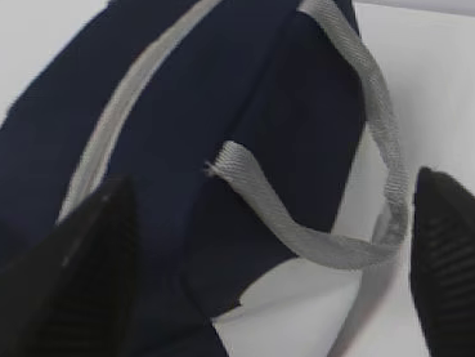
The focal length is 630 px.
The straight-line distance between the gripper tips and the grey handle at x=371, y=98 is 24.8 centimeters.
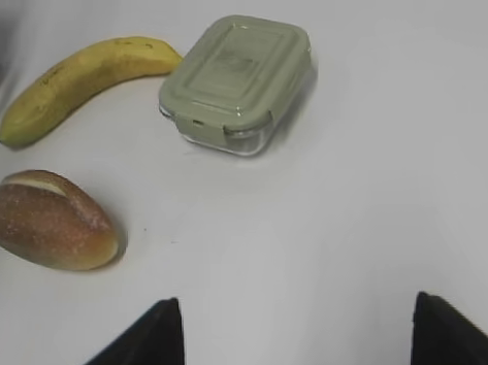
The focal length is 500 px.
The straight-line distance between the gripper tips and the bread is 30.6 centimeters.
